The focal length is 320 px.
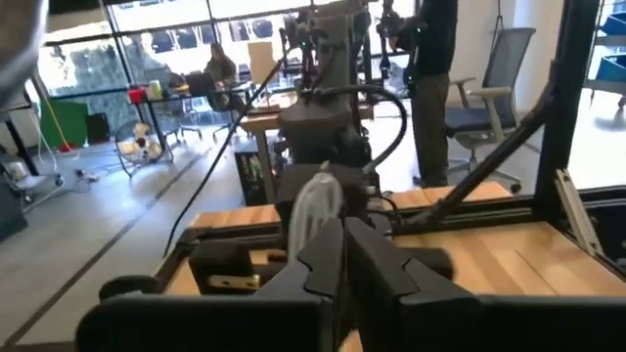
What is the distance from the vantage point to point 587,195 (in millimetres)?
627

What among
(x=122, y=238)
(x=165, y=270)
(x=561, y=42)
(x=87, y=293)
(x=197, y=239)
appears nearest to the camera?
(x=561, y=42)

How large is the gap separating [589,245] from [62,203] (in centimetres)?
424.2

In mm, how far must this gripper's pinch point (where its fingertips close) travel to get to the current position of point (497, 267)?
508

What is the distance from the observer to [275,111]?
73.99 inches

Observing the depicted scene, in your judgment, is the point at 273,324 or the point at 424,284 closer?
the point at 273,324

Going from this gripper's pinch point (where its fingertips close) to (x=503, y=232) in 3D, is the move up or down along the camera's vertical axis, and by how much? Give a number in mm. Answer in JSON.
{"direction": "down", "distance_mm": 81}

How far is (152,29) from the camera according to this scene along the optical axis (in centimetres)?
429.2

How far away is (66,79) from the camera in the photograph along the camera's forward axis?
14.803ft

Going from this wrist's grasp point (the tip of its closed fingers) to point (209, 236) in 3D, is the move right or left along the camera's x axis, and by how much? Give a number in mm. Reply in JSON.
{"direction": "left", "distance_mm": 238}

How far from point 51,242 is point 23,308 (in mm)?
857

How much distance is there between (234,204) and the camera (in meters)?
2.75

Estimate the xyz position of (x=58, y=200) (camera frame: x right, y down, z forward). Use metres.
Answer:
(-2.827, 0.242, 3.445)

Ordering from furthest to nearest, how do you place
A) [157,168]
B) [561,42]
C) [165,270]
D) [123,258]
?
[157,168], [123,258], [165,270], [561,42]

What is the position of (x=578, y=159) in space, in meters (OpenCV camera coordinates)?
(2.223, -0.161, 2.641)

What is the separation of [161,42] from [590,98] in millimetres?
5459

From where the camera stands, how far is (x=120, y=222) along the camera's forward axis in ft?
9.18

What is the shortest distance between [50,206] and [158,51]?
2.40 metres

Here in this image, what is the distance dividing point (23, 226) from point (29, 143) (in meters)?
1.50

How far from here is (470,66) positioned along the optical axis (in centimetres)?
400.2

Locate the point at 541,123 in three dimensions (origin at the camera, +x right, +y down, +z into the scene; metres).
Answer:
(0.386, -0.094, 0.534)

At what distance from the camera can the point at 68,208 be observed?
3217mm

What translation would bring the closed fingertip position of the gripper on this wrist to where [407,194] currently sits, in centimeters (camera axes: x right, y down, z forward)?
(21.0, 1.7, 64.6)

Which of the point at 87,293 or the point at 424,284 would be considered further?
the point at 87,293

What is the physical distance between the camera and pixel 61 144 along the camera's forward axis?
4.44m

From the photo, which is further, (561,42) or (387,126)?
(387,126)

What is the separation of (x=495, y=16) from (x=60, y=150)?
6132 mm
